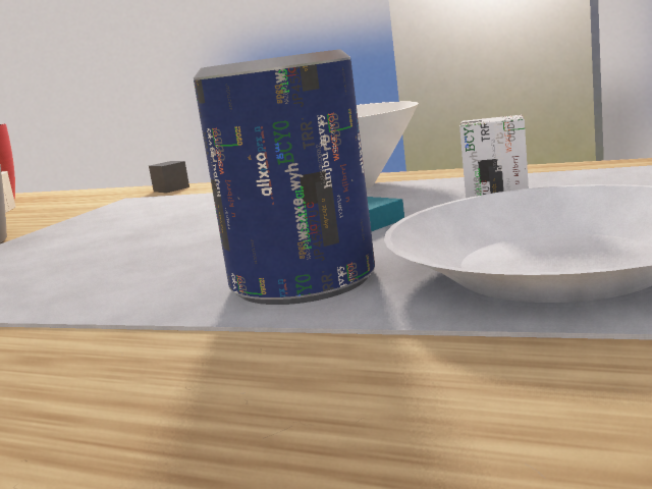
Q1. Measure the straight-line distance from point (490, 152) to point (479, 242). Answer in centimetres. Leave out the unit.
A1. 7

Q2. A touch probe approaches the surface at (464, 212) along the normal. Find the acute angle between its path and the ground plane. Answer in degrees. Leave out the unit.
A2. 58

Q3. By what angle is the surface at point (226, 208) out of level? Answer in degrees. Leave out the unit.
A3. 90

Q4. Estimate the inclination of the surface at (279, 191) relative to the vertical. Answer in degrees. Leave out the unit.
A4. 0

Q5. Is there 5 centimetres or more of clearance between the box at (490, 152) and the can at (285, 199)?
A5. Yes

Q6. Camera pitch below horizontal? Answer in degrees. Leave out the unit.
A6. 14

